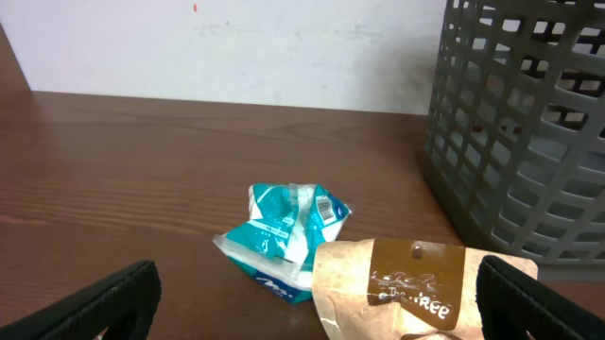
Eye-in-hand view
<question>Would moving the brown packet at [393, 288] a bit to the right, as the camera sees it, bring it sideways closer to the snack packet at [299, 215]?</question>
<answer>no</answer>
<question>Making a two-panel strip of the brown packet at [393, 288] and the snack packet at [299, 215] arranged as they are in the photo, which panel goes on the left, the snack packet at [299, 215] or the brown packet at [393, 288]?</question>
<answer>the snack packet</answer>
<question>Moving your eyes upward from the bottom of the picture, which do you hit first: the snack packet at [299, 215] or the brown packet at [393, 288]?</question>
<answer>the brown packet</answer>
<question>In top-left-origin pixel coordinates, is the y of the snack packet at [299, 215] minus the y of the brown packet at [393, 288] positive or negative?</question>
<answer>negative</answer>
